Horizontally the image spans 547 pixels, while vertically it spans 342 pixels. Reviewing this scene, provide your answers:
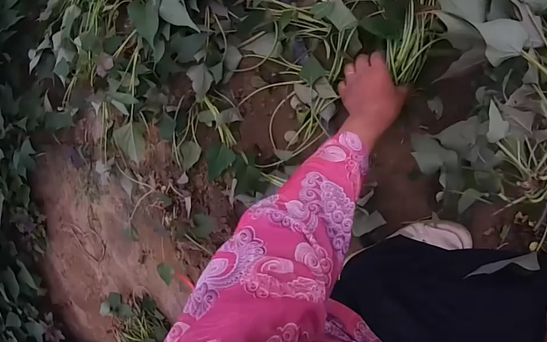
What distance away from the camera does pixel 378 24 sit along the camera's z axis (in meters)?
0.49

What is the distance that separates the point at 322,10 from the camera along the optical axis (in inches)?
19.15

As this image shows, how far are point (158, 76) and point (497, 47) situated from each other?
538 millimetres

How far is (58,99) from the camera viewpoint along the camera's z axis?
83.2cm

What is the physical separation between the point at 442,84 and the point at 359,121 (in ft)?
0.70

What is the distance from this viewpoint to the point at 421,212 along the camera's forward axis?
0.57 metres

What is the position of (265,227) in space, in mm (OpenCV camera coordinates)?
(-7, 48, 310)

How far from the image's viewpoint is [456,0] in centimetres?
35.8

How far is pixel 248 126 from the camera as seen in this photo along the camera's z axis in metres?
0.65

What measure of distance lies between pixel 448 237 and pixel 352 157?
26.5 centimetres

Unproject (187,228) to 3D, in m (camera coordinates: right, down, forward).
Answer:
(-0.151, 0.094, 0.606)

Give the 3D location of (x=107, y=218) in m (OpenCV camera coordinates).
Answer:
(-0.467, 0.119, 0.928)

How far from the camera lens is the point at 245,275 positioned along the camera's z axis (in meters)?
0.26

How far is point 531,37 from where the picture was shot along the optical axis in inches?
11.19

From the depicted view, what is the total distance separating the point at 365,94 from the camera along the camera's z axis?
46.1 centimetres

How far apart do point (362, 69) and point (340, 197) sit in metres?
0.22
